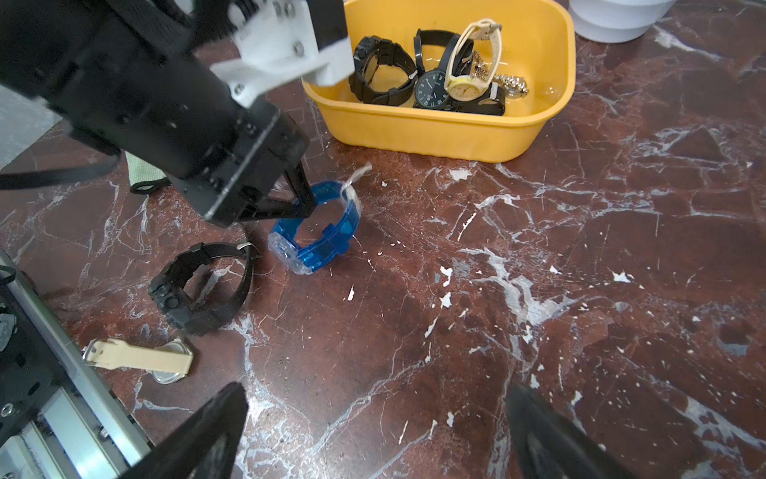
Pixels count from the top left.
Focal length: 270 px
Hit the beige-strapped watch near (141, 356) sideways toward the nearest side edge of the frame. Which way is that, right or left?
Left.

Suppose the image is cut in two down the middle and only the right piece is saved. Is the beige-strapped watch near (141, 356) in the saved piece?
No.

